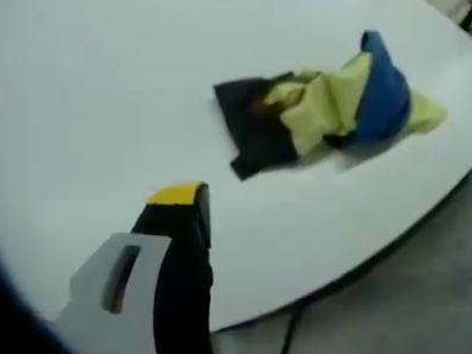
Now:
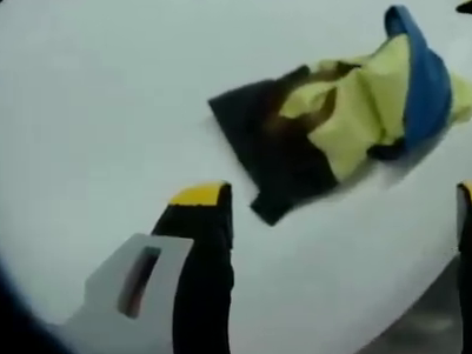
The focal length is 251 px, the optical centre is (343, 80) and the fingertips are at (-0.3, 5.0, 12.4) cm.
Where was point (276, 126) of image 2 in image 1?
[260, 107]
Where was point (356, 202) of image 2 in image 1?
[312, 176]
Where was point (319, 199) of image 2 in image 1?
[284, 167]
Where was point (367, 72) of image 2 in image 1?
[331, 76]
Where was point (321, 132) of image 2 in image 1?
[289, 115]
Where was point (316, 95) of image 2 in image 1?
[291, 90]
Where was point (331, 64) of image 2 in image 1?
[311, 73]
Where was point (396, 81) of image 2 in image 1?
[351, 85]
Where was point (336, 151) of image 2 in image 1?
[298, 131]
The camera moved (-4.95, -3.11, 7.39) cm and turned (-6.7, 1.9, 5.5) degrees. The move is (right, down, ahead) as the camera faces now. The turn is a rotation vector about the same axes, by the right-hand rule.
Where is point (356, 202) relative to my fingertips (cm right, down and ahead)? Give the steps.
Match in image 1: (312, 176)
Lens distortion: too large to triangulate
Depth ~ 21.8 cm
Right of the camera ~ 1.2 cm
Down from the camera ~ 11.6 cm
From the fingertips = (right, down, depth) - fingertips = (1.2, 11.6, 21.8) - (-0.3, 5.0, 12.4) = (1.5, 6.6, 9.4) cm
Would closing now pinch that exact spot? no
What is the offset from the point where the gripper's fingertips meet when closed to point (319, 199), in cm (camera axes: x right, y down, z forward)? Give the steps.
Match in image 1: (284, 167)
Lens distortion: noticeable, but triangulation still works here
Without the rotation = (284, 167) rotated by (6.7, -1.9, -5.5) degrees = (284, 141)
Disparity in y = 141 - 199 = -58 px
Pixels from centre = 141 - 80 = 61 px
Depth = (focal length * move down - pixels from centre * move ahead) / disparity = (251 * (-3.11) - 61 * 7.39) / (-58) = (-780.61 - 450.79) / (-58) = -1231.4 / (-58) = 21.2 cm
Right of the camera ~ -2.2 cm
Down from the camera ~ 11.0 cm
From the fingertips = (right, down, depth) - fingertips = (-2.2, 11.0, 21.2) - (-0.3, 5.0, 12.4) = (-1.9, 6.0, 8.8) cm
Would closing now pinch that exact spot? no
